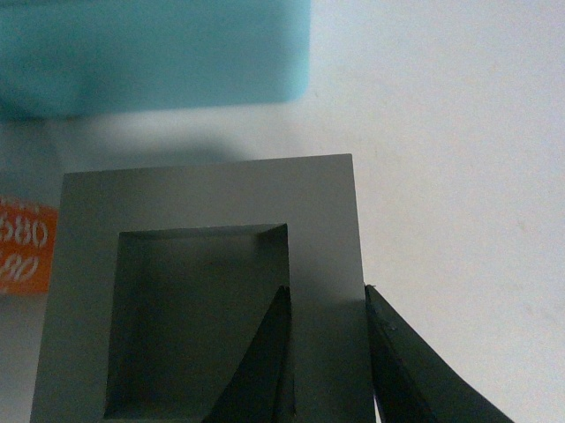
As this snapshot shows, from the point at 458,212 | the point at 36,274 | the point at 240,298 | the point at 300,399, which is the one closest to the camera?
the point at 300,399

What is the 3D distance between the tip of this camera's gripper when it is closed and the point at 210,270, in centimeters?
3.2

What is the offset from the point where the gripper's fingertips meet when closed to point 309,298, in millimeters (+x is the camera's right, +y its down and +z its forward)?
(-1, -1, -11)

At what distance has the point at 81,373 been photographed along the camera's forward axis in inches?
3.52

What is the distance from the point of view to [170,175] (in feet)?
0.331

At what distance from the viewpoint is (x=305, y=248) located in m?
0.093

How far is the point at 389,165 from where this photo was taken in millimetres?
192

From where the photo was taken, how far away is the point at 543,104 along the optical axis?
0.626 feet

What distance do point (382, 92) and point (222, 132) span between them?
96mm

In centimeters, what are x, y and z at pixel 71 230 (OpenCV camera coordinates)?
(-6.0, 0.4, 9.9)

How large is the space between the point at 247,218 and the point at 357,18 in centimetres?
18.0

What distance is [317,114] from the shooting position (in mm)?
203

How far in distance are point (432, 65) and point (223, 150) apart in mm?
131

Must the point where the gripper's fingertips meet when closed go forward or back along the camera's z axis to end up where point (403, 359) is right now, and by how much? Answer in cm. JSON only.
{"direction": "back", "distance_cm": 3.0}

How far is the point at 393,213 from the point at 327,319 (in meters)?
0.112

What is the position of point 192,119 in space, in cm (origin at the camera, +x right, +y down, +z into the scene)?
(-5.4, -5.8, 21.0)

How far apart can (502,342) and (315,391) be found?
0.130 metres

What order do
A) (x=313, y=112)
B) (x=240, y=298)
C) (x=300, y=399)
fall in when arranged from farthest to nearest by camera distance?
(x=313, y=112) > (x=240, y=298) > (x=300, y=399)

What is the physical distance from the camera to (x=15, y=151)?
0.717ft

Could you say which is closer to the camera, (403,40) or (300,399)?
(300,399)

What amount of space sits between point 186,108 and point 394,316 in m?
0.176

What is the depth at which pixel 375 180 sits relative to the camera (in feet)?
0.626

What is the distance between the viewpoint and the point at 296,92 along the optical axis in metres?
0.196

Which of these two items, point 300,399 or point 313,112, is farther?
point 313,112

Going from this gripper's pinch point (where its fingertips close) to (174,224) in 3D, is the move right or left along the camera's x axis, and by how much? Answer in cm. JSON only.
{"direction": "left", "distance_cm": 3.8}

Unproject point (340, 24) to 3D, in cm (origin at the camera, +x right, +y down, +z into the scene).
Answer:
(3.6, -11.9, 21.6)

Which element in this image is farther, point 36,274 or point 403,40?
point 403,40
